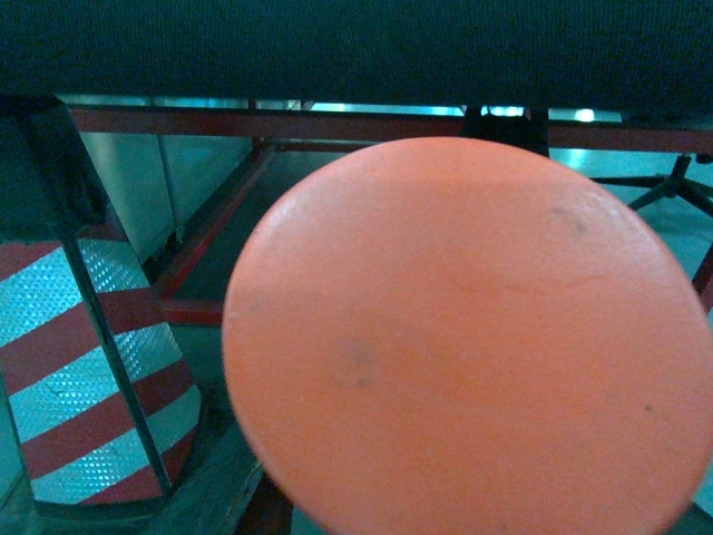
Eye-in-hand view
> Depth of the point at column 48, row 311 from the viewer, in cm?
It's roughly 52.2cm from the lens.
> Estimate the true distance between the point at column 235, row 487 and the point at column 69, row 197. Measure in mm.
About 536mm, straight-line.
